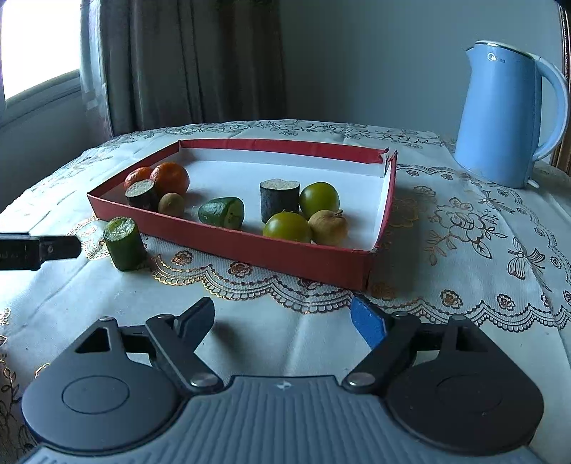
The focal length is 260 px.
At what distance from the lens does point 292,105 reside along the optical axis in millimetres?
1197

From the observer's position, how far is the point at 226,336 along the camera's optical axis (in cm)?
14.6

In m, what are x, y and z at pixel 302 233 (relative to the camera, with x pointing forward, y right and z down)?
(0.181, 0.013, -0.003)

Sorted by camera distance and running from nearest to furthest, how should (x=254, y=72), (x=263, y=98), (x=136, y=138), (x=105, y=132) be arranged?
1. (x=136, y=138)
2. (x=105, y=132)
3. (x=254, y=72)
4. (x=263, y=98)

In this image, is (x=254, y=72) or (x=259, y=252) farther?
(x=254, y=72)

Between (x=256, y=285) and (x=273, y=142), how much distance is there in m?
0.215

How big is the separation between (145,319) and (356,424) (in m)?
0.157

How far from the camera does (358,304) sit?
12.9 centimetres

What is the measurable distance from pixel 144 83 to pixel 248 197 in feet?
2.348

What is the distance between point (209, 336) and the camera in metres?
0.146

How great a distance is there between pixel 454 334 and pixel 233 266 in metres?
0.156

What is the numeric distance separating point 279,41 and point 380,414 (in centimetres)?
138.8

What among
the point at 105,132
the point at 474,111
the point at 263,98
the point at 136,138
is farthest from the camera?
the point at 263,98

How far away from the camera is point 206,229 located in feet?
0.599

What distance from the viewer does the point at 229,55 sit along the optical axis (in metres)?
0.932

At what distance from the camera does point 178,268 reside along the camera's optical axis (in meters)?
0.195

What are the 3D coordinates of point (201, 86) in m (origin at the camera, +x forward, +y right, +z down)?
(0.850, -0.305, -0.564)

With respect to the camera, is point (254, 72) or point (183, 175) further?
point (254, 72)

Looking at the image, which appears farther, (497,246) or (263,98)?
(263,98)

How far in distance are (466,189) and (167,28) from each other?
0.973 metres

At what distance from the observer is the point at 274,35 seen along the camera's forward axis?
3.316 ft

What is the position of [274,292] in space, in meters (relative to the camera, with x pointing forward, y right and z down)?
(0.173, -0.006, 0.037)

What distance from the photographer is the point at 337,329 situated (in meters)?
0.147
